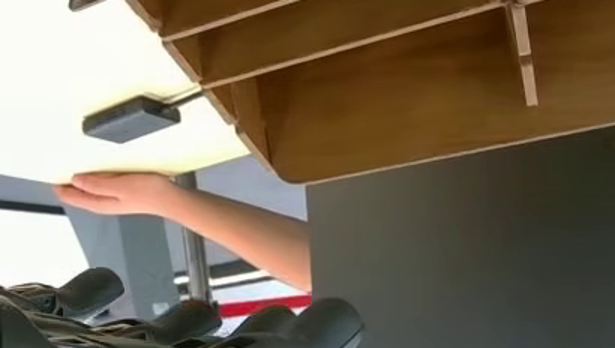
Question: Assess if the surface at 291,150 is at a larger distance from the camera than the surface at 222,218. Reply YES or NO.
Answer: NO

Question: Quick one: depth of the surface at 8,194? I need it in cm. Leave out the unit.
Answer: 350.2

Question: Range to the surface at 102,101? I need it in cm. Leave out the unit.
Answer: 50.6

